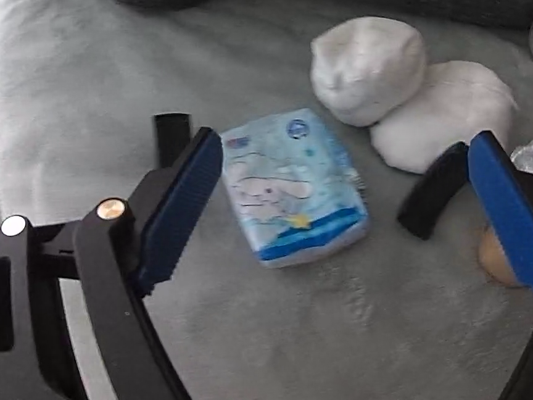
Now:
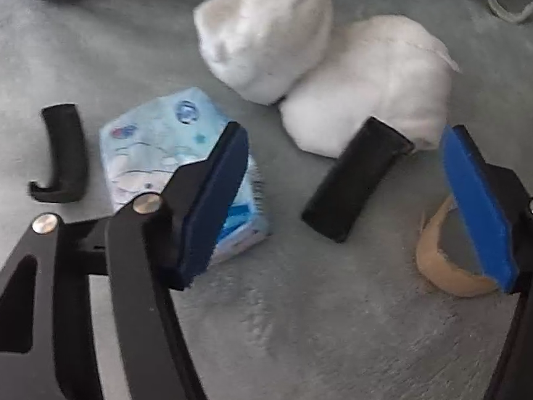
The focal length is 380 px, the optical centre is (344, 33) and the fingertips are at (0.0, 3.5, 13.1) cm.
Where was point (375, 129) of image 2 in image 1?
[461, 152]
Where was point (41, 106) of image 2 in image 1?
[150, 112]
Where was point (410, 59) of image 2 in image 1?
[485, 98]
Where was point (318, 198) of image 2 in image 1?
[407, 205]
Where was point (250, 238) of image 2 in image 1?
[356, 235]
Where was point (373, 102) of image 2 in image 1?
[455, 131]
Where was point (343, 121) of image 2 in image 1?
[430, 144]
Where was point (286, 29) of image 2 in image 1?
[396, 68]
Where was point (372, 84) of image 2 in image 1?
[454, 117]
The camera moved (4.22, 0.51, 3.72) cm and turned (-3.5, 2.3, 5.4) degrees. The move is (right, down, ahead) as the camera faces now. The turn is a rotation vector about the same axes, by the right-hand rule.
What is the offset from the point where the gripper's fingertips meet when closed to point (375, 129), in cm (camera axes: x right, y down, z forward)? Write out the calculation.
Match in image 1: (461, 152)
Lens distortion: too large to triangulate
Estimated depth ≈ 13.1 cm
Right of the camera = (x − centre x) × depth / focal length = (375 − 344) × 13.1 / 380 = 1.1 cm
Down from the camera = (y − centre y) × depth / focal length = (129 − 33) × 13.1 / 380 = 3.3 cm
Offset = (right, down, depth) − fingertips = (1.1, 3.3, 13.1) − (0.0, 3.5, 13.1) = (1.1, -0.2, 0.0) cm
Between the fingers? yes
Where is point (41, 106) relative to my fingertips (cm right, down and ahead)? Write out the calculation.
Match in image 1: (150, 112)
Lens distortion: too large to triangulate
Estimated depth ≈ 15.4 cm
Right of the camera ≈ -16.4 cm
Down from the camera ≈ 3.9 cm
Offset = (right, down, depth) − fingertips = (-16.4, 3.9, 15.4) − (0.0, 3.5, 13.1) = (-16.4, 0.4, 2.3) cm
Between the fingers? no
